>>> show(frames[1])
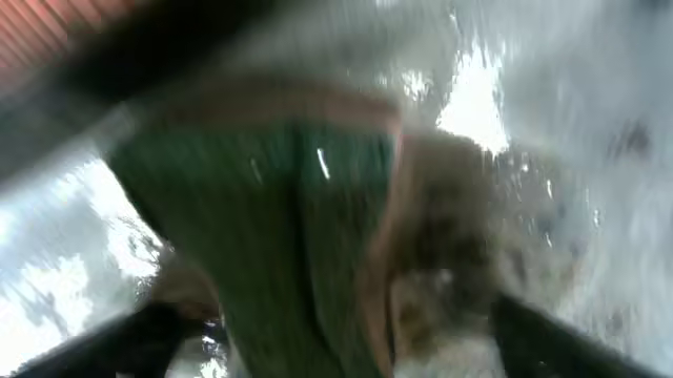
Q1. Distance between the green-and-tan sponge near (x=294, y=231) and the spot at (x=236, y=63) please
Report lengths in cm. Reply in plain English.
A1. roughly 4.1 cm

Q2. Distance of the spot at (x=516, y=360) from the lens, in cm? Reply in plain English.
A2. Maybe 8.3 cm.

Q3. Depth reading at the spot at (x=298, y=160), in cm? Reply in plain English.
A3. 8.0 cm, roughly.

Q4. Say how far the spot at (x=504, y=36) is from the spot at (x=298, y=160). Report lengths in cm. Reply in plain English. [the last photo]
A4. 5.2 cm or so.

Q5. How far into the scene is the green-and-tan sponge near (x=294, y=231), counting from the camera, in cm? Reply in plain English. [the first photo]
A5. Around 8.4 cm.

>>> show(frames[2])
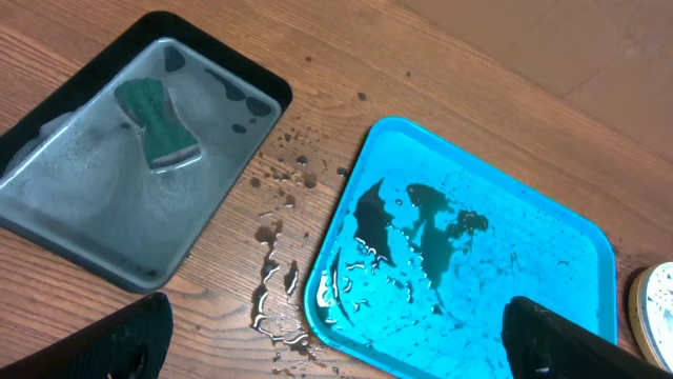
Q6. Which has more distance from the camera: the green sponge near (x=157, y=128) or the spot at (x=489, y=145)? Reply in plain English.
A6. It's the spot at (x=489, y=145).

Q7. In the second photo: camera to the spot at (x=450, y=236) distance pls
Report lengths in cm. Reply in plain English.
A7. It's 43.6 cm away.

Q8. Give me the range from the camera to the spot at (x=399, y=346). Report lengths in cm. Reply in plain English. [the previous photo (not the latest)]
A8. 9.7 cm from the camera.

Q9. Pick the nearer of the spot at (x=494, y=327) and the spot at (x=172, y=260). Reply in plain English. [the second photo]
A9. The spot at (x=172, y=260) is closer.

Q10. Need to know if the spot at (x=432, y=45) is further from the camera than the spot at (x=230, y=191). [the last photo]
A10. Yes

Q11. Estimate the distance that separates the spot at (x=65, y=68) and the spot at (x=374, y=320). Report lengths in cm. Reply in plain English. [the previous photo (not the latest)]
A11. It's about 9.4 cm.

